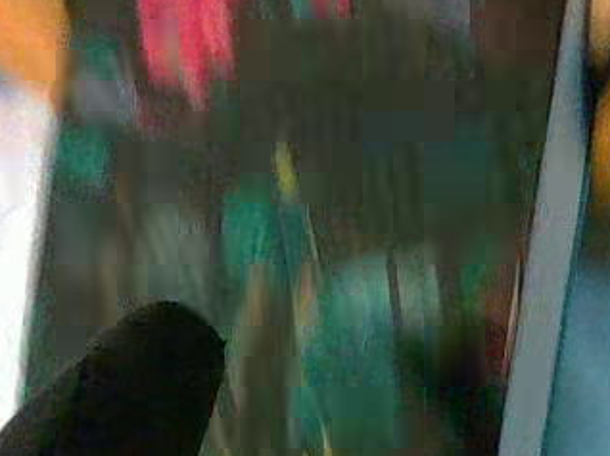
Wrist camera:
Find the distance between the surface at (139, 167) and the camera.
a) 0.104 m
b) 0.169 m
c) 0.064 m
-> b)
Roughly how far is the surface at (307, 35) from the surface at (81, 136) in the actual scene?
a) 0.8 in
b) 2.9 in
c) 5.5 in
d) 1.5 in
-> b)
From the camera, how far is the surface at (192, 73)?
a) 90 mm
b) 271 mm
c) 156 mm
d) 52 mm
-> c)
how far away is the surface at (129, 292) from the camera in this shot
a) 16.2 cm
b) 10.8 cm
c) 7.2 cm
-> a)
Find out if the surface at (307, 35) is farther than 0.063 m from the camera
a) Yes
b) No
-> a)
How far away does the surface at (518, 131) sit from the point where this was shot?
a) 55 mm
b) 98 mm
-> b)
